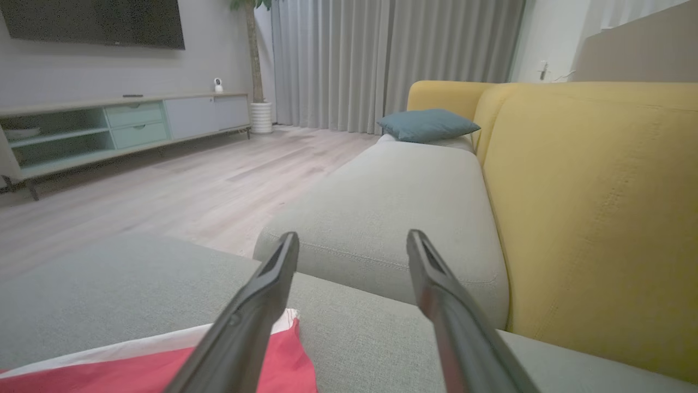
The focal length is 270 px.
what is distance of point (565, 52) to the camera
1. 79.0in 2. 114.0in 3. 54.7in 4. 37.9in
3. 54.7in
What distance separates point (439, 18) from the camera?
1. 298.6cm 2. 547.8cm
1. 298.6cm
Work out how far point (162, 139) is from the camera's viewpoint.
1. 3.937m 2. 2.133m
2. 2.133m
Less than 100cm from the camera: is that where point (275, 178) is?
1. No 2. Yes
1. No
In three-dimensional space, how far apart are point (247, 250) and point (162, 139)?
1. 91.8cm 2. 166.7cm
2. 166.7cm
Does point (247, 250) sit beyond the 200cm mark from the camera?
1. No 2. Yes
1. No
